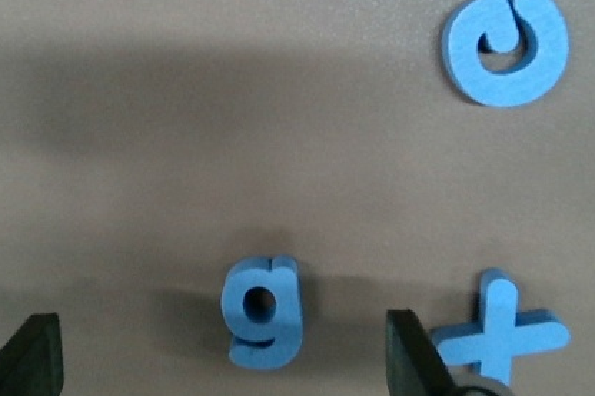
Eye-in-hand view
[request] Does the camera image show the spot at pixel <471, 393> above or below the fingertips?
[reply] below
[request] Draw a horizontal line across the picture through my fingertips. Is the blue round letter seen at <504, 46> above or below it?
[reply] above
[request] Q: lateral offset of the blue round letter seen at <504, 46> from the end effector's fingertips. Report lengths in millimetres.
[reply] right by 76 millimetres
